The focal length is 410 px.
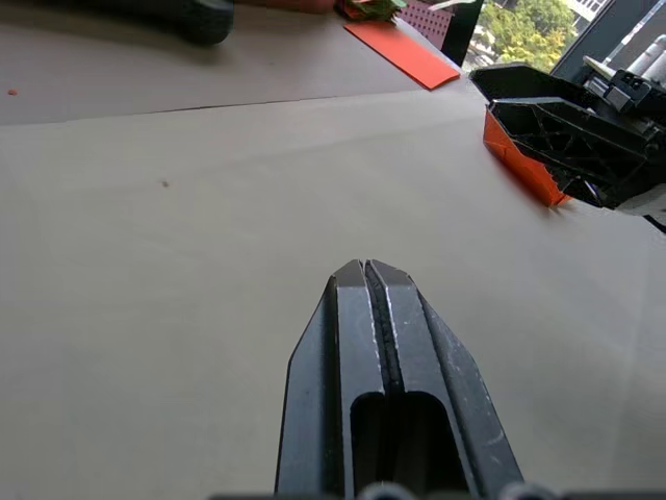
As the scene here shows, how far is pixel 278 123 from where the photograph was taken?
358mm

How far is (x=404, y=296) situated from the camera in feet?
0.248

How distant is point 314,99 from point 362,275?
0.372 m

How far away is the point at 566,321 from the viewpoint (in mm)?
337

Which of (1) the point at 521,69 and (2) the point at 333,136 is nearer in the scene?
(1) the point at 521,69

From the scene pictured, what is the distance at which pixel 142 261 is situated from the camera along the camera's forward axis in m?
0.210

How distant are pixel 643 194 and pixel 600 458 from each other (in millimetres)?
164

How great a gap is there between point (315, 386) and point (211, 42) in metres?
0.401

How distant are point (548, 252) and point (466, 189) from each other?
10.3cm

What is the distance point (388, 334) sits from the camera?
0.227 feet

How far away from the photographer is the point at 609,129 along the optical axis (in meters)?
0.193

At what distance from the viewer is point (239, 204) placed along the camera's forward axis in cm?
26.8

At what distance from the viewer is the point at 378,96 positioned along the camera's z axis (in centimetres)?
50.2

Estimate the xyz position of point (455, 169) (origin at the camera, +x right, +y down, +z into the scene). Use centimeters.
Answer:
(13.4, -8.6, 44.9)

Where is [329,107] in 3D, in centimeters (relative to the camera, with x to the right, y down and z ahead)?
(-0.4, -14.4, 42.3)

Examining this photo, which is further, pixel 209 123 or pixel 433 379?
pixel 209 123

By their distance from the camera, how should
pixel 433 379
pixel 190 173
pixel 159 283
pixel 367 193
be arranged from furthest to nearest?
pixel 367 193
pixel 190 173
pixel 159 283
pixel 433 379
